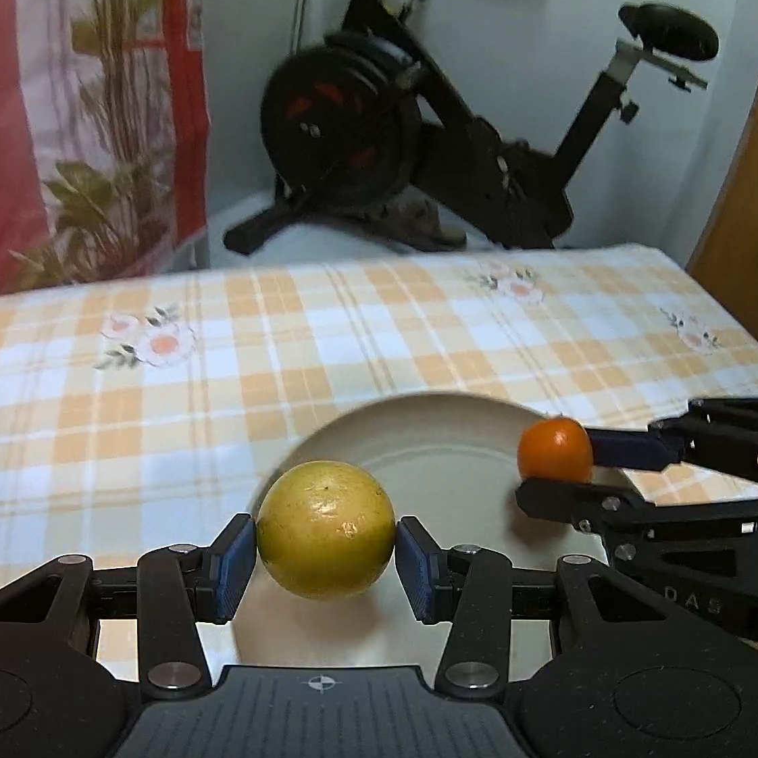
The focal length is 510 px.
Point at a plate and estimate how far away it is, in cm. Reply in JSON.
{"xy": [443, 454], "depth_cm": 24.6}
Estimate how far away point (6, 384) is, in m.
0.27
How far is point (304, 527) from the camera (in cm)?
13.8
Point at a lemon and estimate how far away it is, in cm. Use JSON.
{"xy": [327, 523], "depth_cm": 13.8}
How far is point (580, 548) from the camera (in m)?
0.21
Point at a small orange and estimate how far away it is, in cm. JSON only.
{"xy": [556, 448], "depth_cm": 19.4}
